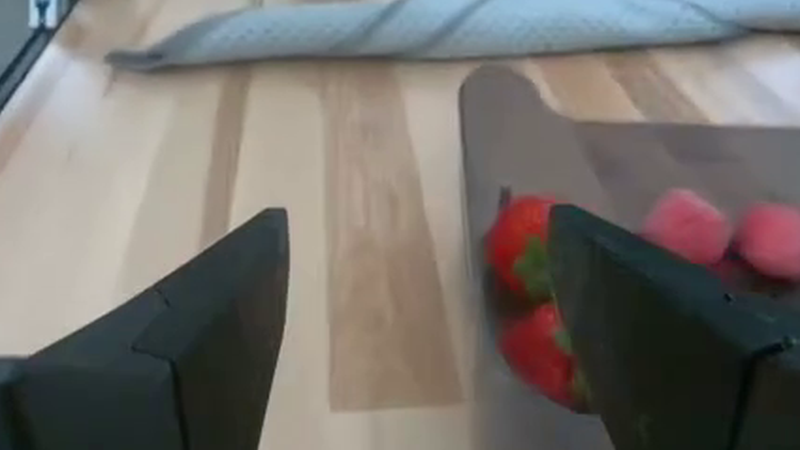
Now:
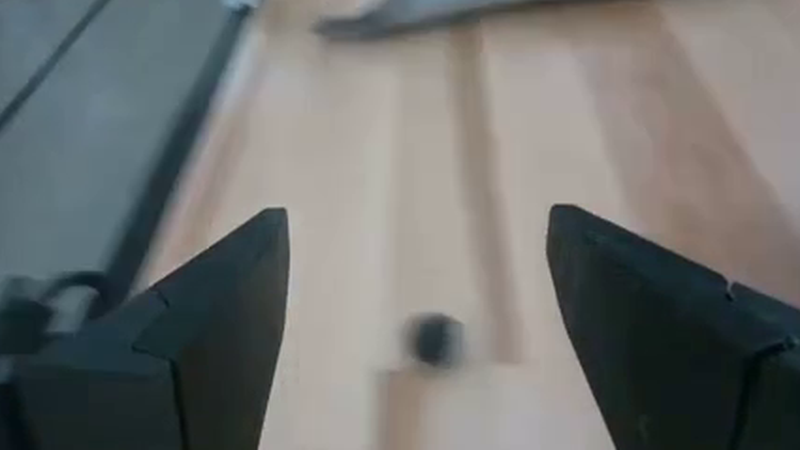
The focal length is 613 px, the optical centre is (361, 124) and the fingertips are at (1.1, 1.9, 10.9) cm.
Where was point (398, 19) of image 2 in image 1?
[180, 59]
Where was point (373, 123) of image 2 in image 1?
[141, 148]
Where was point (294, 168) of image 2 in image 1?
[61, 181]
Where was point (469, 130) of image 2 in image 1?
[221, 161]
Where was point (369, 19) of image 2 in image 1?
[156, 56]
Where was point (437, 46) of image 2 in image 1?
[214, 86]
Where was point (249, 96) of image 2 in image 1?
[32, 112]
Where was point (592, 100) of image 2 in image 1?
[323, 145]
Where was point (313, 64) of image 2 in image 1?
[99, 90]
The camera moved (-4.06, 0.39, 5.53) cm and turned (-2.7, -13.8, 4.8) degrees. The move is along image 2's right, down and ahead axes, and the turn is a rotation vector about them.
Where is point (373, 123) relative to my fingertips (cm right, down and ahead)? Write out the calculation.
Match in image 1: (141, 148)
Lens distortion: small
Without the rotation = (141, 148) rotated by (2.7, 13.8, -4.8) degrees = (299, 130)
Shift in x = 299 - 373 = -74 px
Pixels from centre = 299 - 361 = -62 px
Depth = (focal length * move right - pixels from centre * move ahead) / shift = (613 * (-4.06) - (-62) * 5.53) / (-74) = (-2488.78 - (-342.86)) / (-74) = -2145.92 / (-74) = 29.0 cm
Right of the camera = (x - centre x) * depth / focal length = (373 - 361) * 29.0 / 613 = 0.6 cm
Down from the camera = (y - centre y) * depth / focal length = (123 - 124) * 29.0 / 613 = 0.0 cm
Offset = (right, down, depth) - fingertips = (0.6, 0.0, 29.0) - (1.1, 1.9, 10.9) = (-0.5, -1.9, 18.1) cm
Between the fingers? no
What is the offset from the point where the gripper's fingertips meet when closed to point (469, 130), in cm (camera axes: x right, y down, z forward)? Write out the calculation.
Match in image 1: (221, 161)
Lens distortion: small
Without the rotation = (221, 161) rotated by (2.7, 13.8, -4.8) degrees = (373, 137)
Shift in x = 373 - 469 = -96 px
Pixels from centre = 373 - 361 = 12 px
Depth = (focal length * move right - pixels from centre * move ahead) / shift = (613 * (-4.06) - 12 * 5.53) / (-96) = (-2488.78 - 66.36) / (-96) = -2555.14 / (-96) = 26.6 cm
Right of the camera = (x - centre x) * depth / focal length = (469 - 361) * 26.6 / 613 = 4.7 cm
Down from the camera = (y - centre y) * depth / focal length = (130 - 124) * 26.6 / 613 = 0.3 cm
Offset = (right, down, depth) - fingertips = (4.7, 0.3, 26.6) - (1.1, 1.9, 10.9) = (3.6, -1.6, 15.7) cm
Between the fingers? no
